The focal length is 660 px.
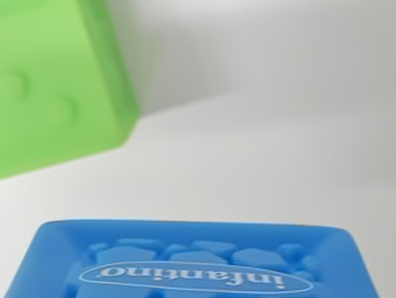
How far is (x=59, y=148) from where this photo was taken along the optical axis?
206 millimetres

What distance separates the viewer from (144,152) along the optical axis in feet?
0.852

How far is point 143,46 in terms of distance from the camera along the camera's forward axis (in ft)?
0.825

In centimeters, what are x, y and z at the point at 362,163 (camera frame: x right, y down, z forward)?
(6.5, 0.6, 26.0)

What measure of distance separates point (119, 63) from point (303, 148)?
0.255 ft

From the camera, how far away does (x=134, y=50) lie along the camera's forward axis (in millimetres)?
252

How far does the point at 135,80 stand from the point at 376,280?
12.7cm

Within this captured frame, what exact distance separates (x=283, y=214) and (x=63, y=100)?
105mm

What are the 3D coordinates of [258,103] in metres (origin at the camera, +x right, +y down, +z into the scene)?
(0.023, -0.017, 0.255)

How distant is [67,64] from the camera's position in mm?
202

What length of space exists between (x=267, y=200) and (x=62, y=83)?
0.328ft

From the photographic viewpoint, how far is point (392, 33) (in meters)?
0.250

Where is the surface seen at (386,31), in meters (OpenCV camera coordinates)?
(0.069, -0.043, 0.250)

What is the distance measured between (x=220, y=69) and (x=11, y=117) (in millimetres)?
84

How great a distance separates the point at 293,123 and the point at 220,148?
0.098 feet

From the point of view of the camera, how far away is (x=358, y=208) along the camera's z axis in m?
0.263

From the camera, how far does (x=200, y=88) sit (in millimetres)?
255

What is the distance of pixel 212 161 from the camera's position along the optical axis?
10.24 inches
